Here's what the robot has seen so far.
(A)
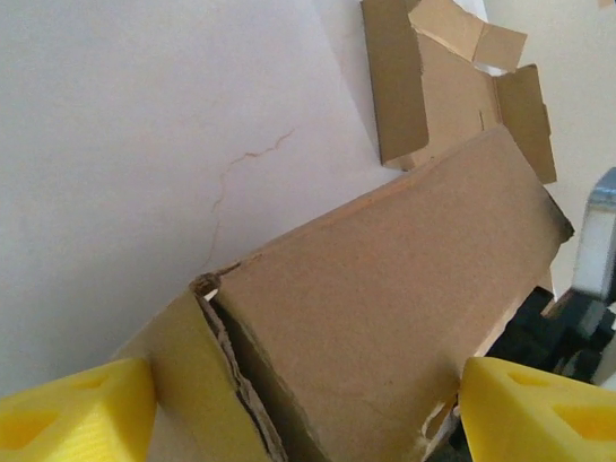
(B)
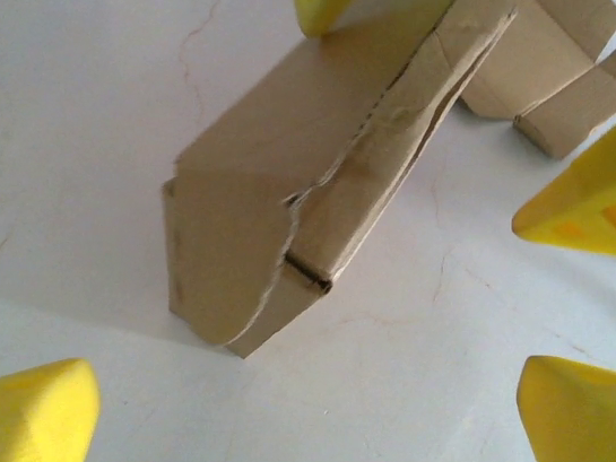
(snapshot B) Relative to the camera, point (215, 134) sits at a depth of 11.4 centimeters.
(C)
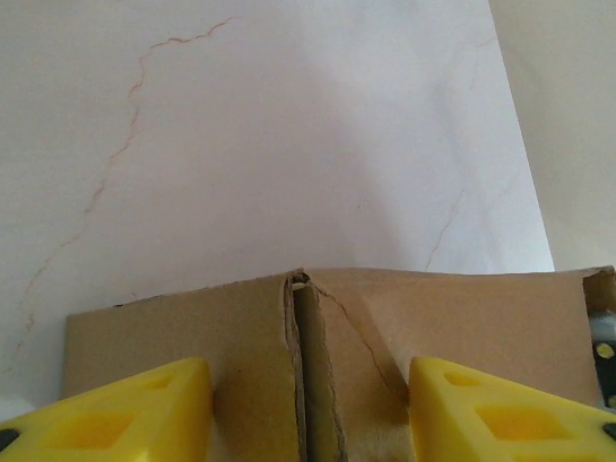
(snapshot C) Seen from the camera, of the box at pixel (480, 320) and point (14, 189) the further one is point (14, 189).
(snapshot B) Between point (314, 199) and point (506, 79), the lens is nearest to point (314, 199).
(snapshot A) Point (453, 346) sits 10.7 centimeters from the camera.
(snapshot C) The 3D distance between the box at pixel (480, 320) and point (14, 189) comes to 18.3 centimeters.
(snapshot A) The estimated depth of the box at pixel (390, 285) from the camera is 10.3 centimeters.
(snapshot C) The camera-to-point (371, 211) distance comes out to 33.4 centimeters.
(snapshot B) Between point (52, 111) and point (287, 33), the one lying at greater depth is point (287, 33).
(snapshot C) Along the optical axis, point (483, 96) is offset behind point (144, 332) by 36.3 centimeters.
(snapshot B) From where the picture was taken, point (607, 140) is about 11.9 centimeters away.
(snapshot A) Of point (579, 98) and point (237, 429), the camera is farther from point (579, 98).
